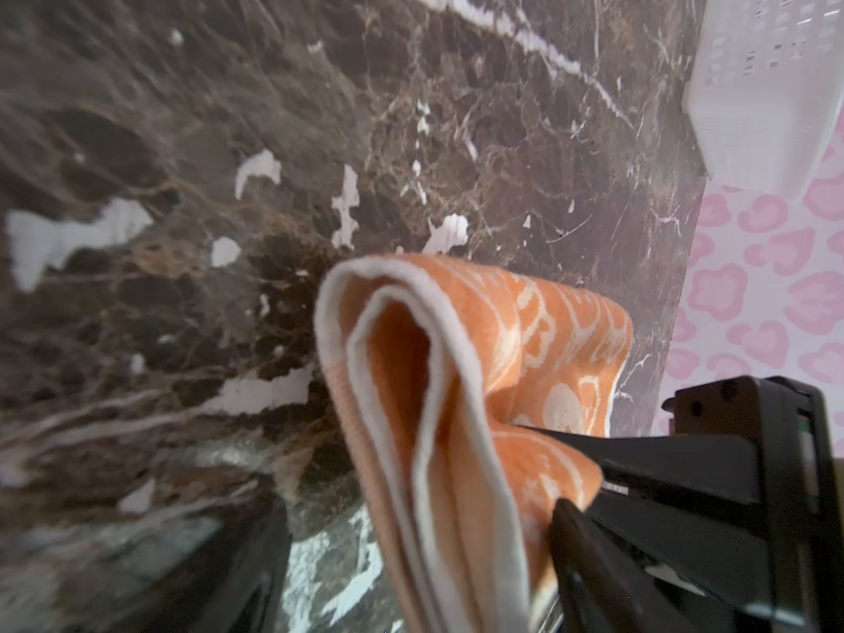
<question>how far left right up down to get on the empty white basket at (763, 82)
a. 0.293 meters right / 0.118 meters up
b. 0.293 meters right / 0.118 meters down
c. 0.293 meters left / 0.118 meters up
d. 0.293 meters left / 0.118 meters down</question>
<answer>a.</answer>
<question>After going 0.17 meters forward, am I still short of the empty white basket at (763, 82)?
a. Yes
b. No</question>
<answer>a.</answer>
